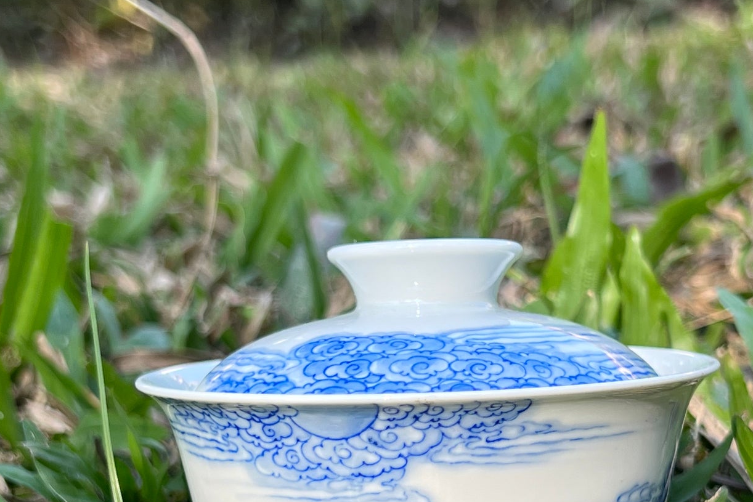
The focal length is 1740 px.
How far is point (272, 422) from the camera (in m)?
0.28
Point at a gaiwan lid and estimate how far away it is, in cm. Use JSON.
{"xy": [426, 331], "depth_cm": 30.2}
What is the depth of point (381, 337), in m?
0.30
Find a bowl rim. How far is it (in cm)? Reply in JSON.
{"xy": [362, 398], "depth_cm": 27.4}
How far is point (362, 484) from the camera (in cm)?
28.5
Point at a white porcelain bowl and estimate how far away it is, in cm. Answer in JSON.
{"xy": [427, 487], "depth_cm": 28.5}
